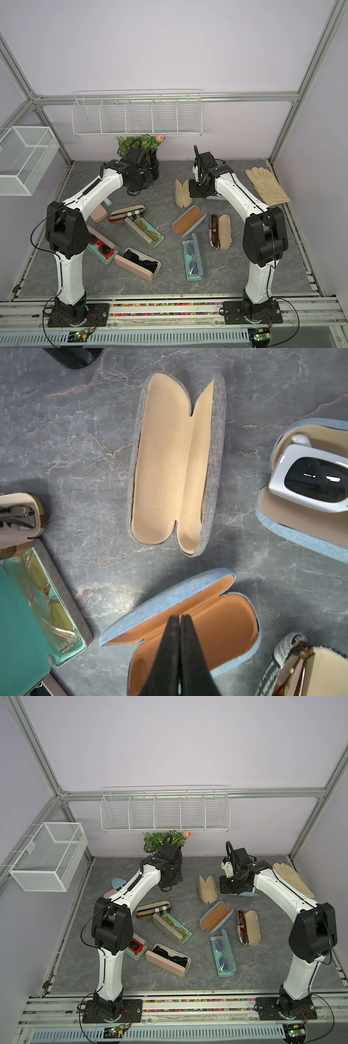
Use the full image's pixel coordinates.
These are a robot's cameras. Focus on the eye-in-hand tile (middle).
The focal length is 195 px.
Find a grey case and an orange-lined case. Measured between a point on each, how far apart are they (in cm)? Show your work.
Grey case: pixel (175, 463), depth ≈ 21.5 cm
Orange-lined case: pixel (214, 619), depth ≈ 20.8 cm
Offset across the image ≈ 16.3 cm
Depth offset = 21.5 - 20.8 = 0.7 cm
Total distance = sqrt(offset across the image^2 + depth offset^2) = sqrt(16.3^2 + 0.7^2) = 16.3 cm
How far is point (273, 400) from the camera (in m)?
0.200
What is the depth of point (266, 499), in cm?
18.2
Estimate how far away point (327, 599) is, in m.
0.195
